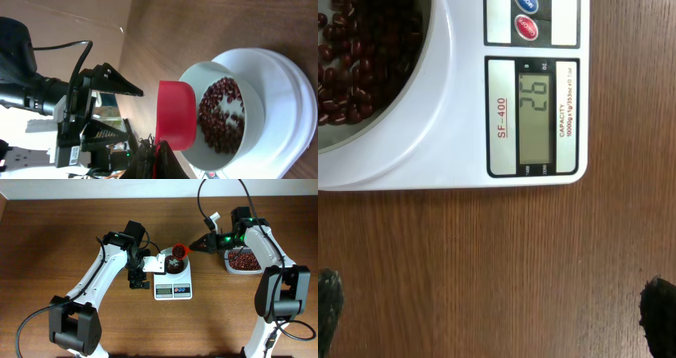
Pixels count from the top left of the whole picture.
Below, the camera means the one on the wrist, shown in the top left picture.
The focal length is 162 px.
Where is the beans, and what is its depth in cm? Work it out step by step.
Pixel: (221, 117)
Endpoints: (218, 153), (224, 77)
Apparent size = sqrt((224 - 218)**2 + (153 - 77)**2) = 76 px
Physical size ~ 9.5 cm
Depth = focal length * physical size / apparent size = 162 * 9.5 / 76 = 20.2 cm
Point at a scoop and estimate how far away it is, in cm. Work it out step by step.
Pixel: (175, 115)
Endpoints: (175, 150), (178, 82)
Apparent size = sqrt((178 - 175)**2 + (150 - 82)**2) = 68 px
Physical size ~ 5.1 cm
Depth = focal length * physical size / apparent size = 162 * 5.1 / 68 = 12.1 cm
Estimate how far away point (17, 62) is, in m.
0.192
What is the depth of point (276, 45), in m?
0.195
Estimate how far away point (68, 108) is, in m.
0.201
